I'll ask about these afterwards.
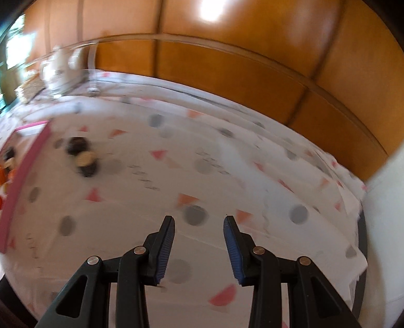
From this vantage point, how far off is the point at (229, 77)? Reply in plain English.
In this image, the depth of the point at (229, 77) is roughly 0.343 meters.
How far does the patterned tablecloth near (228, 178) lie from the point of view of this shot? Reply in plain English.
The estimated depth of the patterned tablecloth near (228, 178) from the camera is 0.258 meters.
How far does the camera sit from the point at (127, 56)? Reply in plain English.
Along the camera's viewing axis, the point at (127, 56) is 0.368 meters out.
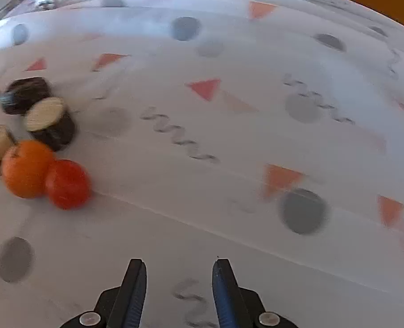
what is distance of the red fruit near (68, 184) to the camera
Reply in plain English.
Measured from the camera, the red fruit near (68, 184) is 0.147 meters away.
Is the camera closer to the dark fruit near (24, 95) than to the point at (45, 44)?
yes
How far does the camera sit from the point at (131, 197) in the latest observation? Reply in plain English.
In camera coordinates, the point at (131, 197) in the latest observation has a depth of 0.165 meters.
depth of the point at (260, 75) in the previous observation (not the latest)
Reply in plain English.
The point at (260, 75) in the previous observation (not the latest) has a depth from the camera of 0.312 meters.
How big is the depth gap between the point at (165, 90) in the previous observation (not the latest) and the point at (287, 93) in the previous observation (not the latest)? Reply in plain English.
The depth of the point at (165, 90) in the previous observation (not the latest) exceeds that of the point at (287, 93) in the previous observation (not the latest) by 0.058 meters.
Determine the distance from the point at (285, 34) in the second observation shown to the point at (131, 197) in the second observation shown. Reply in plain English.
The estimated distance from the point at (131, 197) in the second observation shown to the point at (285, 34) in the second observation shown is 0.200 meters.
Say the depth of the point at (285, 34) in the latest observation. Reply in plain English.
The point at (285, 34) in the latest observation has a depth from the camera of 0.231 meters.
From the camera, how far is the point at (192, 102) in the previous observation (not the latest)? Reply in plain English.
Looking through the camera, the point at (192, 102) in the previous observation (not the latest) is about 0.354 meters away.
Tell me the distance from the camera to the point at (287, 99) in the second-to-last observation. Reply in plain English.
Looking through the camera, the point at (287, 99) in the second-to-last observation is about 0.321 meters away.
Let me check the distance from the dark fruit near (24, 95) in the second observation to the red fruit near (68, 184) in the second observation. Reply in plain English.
Between the dark fruit near (24, 95) in the second observation and the red fruit near (68, 184) in the second observation, the distance is 0.101 meters.
